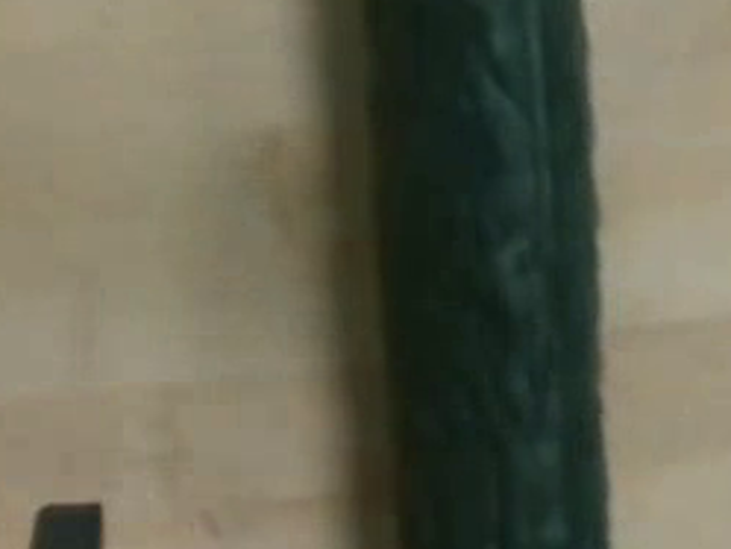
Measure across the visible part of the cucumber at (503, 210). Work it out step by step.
Real size: about 3.7 cm
Edges: (376, 219), (593, 205)
Size in pixels = sqrt((593 - 376)^2 + (219 - 205)^2) = 217 px
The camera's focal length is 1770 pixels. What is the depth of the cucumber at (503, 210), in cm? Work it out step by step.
Depth = focal length * real size / size in pixels = 1770 * 3.7 / 217 = 30.2 cm
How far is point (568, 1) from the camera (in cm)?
31.0
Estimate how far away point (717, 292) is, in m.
0.324
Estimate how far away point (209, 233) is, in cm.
33.3
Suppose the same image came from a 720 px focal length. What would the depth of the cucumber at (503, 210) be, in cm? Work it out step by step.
Depth = focal length * real size / size in pixels = 720 * 3.7 / 217 = 12.3 cm
